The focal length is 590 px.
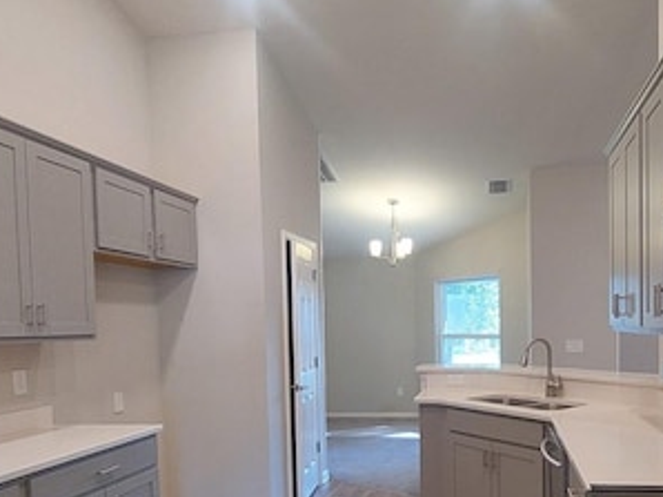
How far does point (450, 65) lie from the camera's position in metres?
4.39

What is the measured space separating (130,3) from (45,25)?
740 millimetres

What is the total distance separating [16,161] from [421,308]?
6919 mm

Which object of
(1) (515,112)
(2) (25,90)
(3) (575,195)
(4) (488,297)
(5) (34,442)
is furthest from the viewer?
(4) (488,297)

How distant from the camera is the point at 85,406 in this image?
3.54 metres

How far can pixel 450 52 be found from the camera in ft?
13.9

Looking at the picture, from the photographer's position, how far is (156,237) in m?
3.79

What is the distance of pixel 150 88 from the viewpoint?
4541 mm

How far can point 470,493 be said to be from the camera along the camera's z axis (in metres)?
3.32

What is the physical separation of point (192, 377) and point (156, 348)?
32 cm

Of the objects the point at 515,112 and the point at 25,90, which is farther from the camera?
the point at 515,112

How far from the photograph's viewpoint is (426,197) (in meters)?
7.10

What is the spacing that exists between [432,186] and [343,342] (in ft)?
12.0

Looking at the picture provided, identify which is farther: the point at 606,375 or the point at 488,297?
the point at 488,297

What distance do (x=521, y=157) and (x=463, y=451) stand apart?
133 inches

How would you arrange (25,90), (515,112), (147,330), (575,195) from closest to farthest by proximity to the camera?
(25,90)
(147,330)
(515,112)
(575,195)

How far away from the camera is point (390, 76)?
15.1 feet

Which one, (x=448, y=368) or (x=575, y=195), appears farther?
(x=575, y=195)

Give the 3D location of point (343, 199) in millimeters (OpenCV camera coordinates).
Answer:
(212, -535, 7401)

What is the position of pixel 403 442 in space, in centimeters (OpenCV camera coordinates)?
(92, 243, 700)

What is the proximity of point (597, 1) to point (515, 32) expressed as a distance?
21.6 inches

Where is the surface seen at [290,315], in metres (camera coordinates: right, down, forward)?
(-0.28, 0.53, 4.52)

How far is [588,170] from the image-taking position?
19.1 feet
